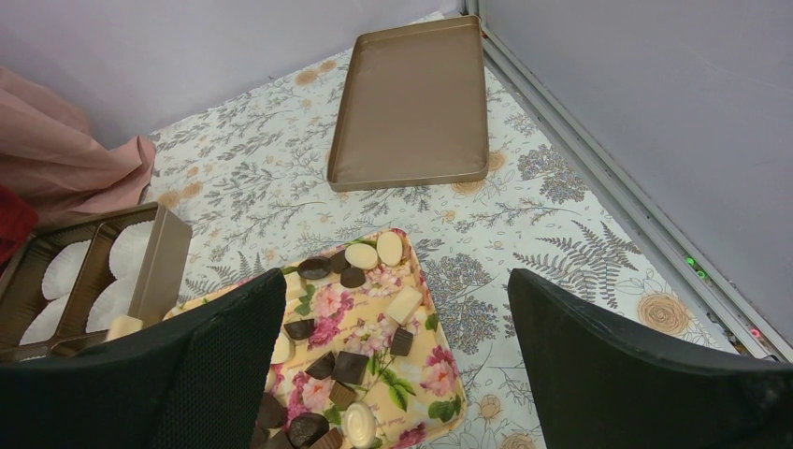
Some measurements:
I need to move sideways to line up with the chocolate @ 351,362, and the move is 4 cm left.
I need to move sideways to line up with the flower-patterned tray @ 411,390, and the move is 1 cm right.
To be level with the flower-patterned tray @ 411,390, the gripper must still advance 4 cm.
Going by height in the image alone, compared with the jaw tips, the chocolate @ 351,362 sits lower.
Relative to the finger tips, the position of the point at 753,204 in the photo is higher.
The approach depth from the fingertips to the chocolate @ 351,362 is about 6 cm.
